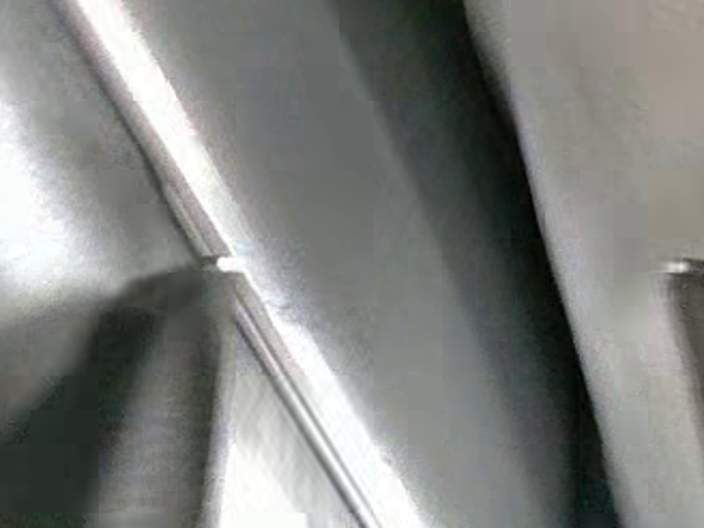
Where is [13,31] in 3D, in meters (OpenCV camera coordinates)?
(-0.040, -0.028, 0.099)

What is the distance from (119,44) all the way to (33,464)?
0.059 metres

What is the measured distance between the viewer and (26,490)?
6.6cm

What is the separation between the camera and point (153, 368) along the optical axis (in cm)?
8.0

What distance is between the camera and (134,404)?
74mm

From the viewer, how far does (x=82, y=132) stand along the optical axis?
4.19 inches

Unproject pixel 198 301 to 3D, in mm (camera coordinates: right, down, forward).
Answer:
(-17, 4, 96)

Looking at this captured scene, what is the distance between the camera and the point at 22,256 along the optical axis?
0.098m

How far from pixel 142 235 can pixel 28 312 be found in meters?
0.020

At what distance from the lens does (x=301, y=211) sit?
13.6 cm

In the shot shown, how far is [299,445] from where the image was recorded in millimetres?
143

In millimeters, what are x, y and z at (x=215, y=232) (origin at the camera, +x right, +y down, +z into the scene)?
(-19, -4, 120)

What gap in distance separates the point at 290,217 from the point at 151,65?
0.110ft

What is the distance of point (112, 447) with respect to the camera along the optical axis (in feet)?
0.230

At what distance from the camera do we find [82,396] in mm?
75
